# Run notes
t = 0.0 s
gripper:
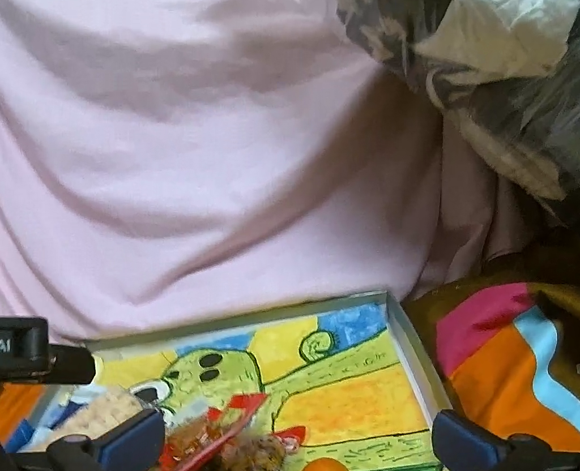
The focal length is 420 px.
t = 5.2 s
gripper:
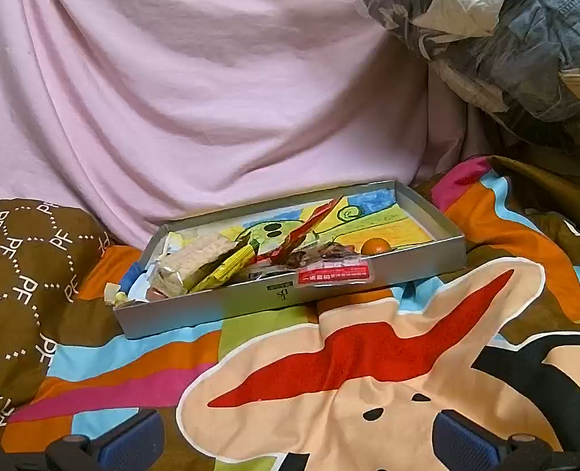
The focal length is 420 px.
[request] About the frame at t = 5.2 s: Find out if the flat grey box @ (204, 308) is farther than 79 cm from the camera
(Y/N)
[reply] N.
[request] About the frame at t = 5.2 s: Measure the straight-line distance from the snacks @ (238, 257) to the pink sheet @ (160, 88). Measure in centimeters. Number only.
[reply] 36.9
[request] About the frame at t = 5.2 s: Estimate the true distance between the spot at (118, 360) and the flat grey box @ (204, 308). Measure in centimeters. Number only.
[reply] 10.2
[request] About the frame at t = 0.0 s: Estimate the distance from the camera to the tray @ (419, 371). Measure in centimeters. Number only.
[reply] 30.2
